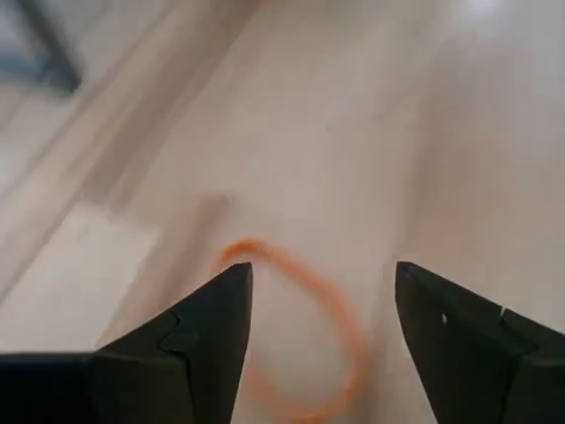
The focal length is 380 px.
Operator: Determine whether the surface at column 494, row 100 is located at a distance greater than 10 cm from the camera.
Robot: Yes
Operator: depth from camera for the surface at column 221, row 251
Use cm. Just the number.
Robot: 15.3
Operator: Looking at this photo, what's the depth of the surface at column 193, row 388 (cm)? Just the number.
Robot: 6.2
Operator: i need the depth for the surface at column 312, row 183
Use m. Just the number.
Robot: 0.168
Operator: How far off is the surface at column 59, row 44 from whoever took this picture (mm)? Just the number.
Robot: 176
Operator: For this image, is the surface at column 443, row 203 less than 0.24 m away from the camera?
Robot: Yes
